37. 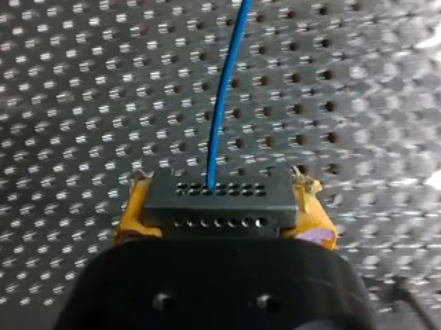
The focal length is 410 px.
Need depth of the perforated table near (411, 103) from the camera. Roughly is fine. About 10 inches
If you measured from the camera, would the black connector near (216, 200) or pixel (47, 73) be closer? The black connector near (216, 200)
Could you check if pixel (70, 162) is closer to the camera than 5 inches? No
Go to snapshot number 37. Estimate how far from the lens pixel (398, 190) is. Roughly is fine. About 10 inches
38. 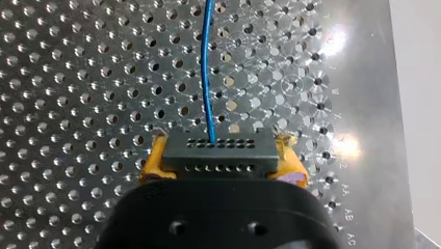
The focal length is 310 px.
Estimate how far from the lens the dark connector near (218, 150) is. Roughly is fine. About 5 inches
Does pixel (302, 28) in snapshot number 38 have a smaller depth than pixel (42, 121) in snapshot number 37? Yes
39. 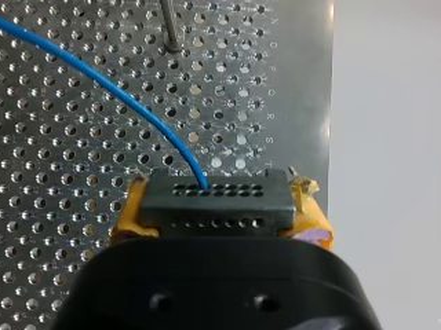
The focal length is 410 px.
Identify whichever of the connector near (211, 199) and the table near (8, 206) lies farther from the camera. The table
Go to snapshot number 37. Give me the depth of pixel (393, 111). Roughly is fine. About 10 inches
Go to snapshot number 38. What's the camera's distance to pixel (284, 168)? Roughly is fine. About 5 inches
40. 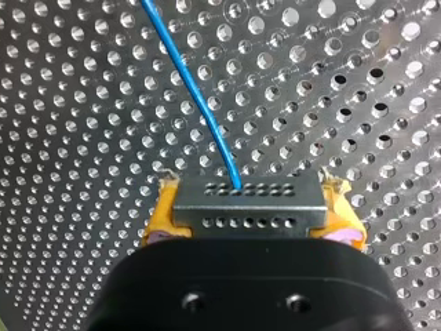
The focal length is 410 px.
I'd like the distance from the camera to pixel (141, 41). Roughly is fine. About 10 inches
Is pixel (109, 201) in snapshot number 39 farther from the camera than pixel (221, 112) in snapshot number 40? Yes
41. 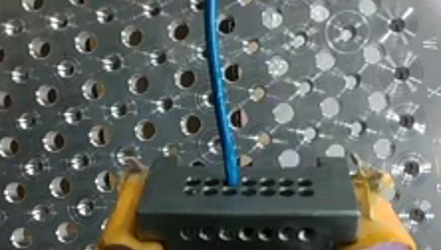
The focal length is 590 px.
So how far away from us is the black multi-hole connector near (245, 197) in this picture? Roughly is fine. About 5 inches
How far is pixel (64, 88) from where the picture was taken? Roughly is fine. About 10 inches
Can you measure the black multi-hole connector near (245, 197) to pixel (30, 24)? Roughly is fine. About 7 inches
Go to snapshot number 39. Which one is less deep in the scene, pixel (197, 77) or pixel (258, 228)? Pixel (258, 228)
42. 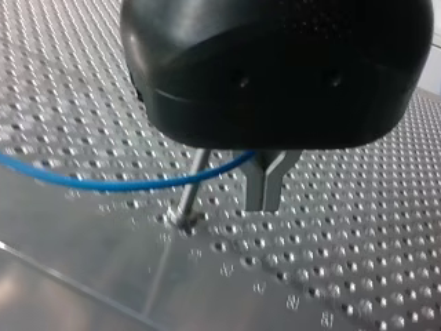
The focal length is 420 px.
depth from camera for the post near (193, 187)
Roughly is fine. About 10 inches
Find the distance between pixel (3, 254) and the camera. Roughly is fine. About 8 inches
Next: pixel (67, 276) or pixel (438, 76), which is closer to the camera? Pixel (67, 276)
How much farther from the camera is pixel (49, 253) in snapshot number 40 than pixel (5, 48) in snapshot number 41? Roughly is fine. 6 inches
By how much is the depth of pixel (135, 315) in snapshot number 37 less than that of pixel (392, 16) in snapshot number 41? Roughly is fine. 7 inches
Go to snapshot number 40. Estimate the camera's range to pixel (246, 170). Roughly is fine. About 11 inches
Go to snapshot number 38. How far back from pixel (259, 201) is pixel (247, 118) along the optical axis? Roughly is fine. About 7 inches
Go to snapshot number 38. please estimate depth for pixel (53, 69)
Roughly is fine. About 10 inches
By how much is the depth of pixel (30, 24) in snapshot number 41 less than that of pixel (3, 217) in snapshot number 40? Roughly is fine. 6 inches
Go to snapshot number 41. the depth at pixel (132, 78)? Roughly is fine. About 10 inches
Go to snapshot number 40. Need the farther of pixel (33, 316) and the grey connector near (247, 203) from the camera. Pixel (33, 316)
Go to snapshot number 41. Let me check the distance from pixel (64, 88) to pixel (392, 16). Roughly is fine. About 6 inches
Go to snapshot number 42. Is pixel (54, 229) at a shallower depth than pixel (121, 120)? Yes
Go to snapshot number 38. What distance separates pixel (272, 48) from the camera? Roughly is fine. About 10 inches
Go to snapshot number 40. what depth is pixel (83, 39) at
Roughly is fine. About 11 inches
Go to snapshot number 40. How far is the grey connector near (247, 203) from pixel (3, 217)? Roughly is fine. About 14 inches
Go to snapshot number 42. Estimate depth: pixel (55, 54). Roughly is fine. About 16 inches
